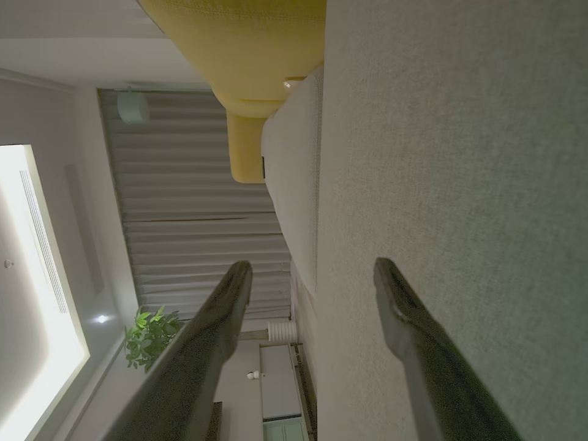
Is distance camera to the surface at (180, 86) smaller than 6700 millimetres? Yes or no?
yes
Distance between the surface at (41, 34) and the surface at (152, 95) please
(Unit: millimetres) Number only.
2010
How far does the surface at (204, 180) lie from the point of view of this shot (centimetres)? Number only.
383.5
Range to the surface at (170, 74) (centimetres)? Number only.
267.9
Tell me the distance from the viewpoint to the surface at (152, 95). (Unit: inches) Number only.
140.1
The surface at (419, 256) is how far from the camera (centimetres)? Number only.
16.3
